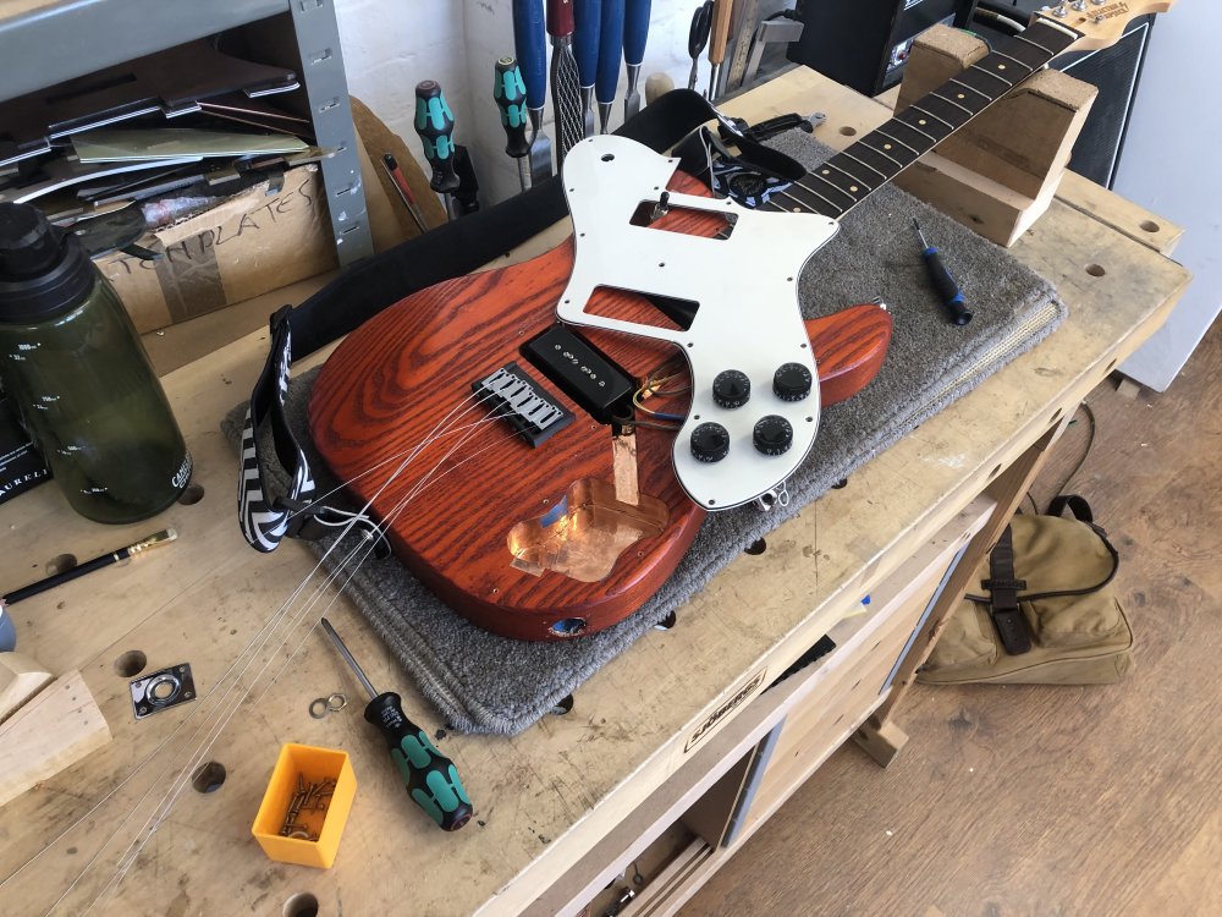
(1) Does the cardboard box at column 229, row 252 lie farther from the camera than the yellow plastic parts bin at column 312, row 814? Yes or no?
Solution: yes
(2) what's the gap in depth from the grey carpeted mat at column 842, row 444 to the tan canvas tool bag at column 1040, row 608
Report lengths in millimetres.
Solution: 829
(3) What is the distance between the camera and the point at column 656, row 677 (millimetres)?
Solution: 1061
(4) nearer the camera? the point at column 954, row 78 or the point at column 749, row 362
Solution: point at column 749, row 362
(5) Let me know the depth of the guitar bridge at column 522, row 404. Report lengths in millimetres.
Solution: 1092
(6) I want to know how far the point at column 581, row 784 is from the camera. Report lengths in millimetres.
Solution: 1011
